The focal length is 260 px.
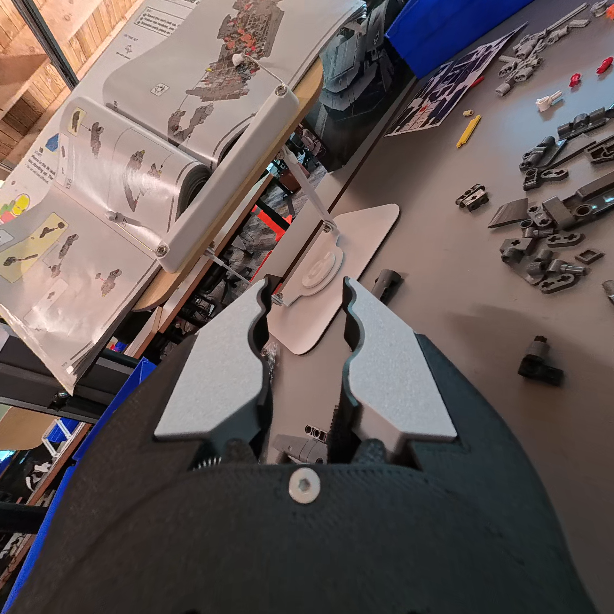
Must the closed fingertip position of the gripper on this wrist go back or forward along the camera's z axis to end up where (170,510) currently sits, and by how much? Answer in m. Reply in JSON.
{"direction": "back", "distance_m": 0.106}

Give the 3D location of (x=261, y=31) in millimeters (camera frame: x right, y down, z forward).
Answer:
(-51, -306, 287)

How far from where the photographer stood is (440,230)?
245mm

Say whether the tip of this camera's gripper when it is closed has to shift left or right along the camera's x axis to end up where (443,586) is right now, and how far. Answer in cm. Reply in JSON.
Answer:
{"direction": "right", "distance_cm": 2.0}

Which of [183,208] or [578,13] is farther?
[578,13]

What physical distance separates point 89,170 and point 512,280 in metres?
0.404

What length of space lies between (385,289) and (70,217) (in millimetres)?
352

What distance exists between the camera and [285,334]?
351 millimetres

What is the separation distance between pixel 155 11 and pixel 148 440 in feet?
1.721

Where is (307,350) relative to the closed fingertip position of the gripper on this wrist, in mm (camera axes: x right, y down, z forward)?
(0, 65, 142)

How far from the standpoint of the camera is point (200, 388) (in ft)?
0.239

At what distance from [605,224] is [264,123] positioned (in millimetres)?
265

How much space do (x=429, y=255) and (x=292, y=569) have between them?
247 mm

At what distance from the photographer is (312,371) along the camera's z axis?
0.271 m

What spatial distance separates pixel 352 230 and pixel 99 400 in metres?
0.681

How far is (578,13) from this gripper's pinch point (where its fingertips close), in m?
0.422

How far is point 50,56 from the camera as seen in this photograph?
285.2 cm

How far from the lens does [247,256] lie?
4315 millimetres

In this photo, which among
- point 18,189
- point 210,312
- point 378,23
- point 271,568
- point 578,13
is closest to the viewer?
point 271,568

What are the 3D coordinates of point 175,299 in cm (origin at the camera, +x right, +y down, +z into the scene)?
(-88.4, -5.3, 173.5)

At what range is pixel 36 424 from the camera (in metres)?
1.494

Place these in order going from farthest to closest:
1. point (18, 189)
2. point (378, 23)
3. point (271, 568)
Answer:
point (378, 23)
point (18, 189)
point (271, 568)

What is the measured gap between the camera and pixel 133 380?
504mm

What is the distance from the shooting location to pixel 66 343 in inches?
9.87

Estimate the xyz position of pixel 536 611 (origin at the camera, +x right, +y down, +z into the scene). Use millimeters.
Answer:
(32, 43, 36)

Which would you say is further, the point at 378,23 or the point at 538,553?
the point at 378,23

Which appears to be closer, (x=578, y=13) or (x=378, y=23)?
(x=578, y=13)
